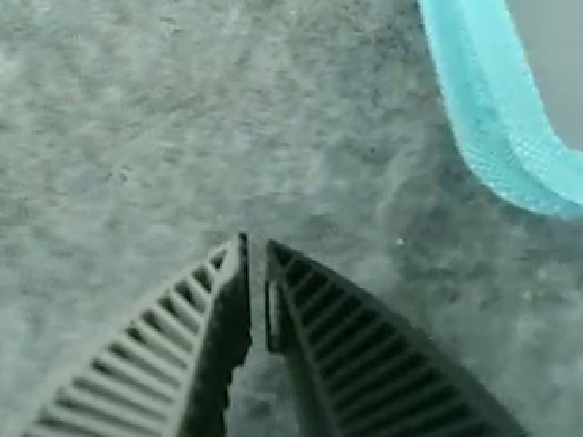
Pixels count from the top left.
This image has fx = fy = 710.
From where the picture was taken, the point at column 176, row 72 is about 17.0 cm away.
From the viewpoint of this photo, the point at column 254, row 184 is 16.2 cm away.
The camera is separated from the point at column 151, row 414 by 9.2 cm.
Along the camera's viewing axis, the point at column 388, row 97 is 17.1 cm out.
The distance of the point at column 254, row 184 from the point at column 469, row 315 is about 5.6 cm.
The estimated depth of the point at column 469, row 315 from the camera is 15.6 cm.
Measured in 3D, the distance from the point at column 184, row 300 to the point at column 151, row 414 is 2.4 cm.
